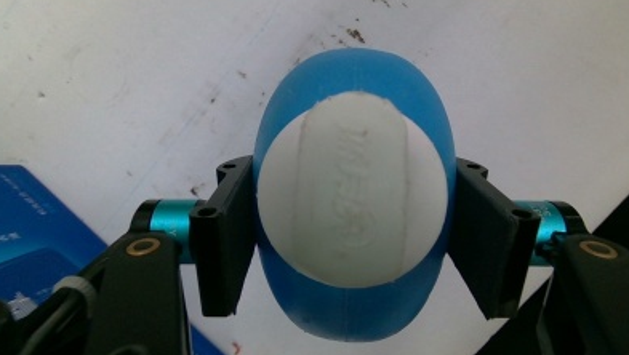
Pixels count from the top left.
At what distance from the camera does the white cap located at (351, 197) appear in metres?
~0.075m

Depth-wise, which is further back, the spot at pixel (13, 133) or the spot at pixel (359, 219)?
the spot at pixel (13, 133)

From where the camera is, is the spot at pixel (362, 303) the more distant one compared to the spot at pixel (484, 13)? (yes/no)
no

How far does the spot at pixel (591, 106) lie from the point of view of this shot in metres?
~0.259m

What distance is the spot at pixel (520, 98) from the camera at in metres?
~0.263m

